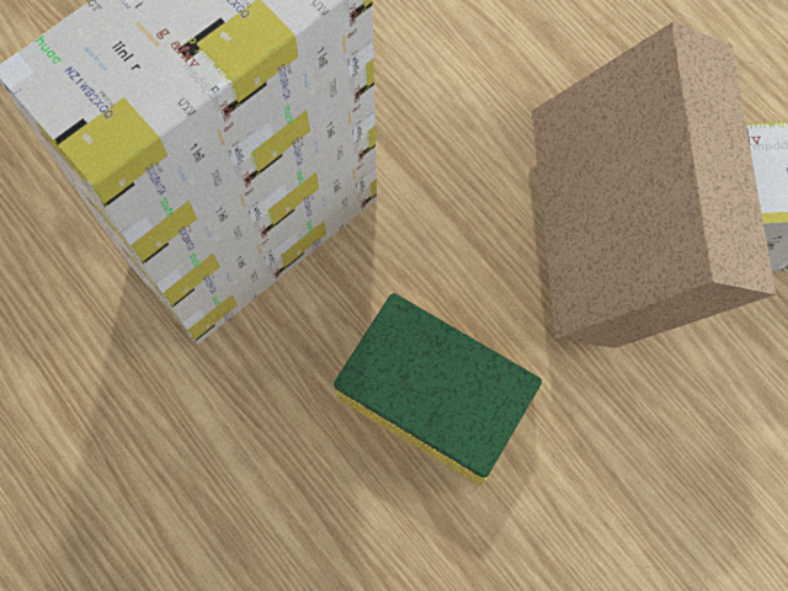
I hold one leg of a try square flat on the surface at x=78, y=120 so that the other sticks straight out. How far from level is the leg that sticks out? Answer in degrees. 90°
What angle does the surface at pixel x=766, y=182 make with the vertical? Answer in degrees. 90°
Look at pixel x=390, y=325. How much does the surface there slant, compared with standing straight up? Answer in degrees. 90°
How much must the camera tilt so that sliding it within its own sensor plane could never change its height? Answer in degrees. 18°
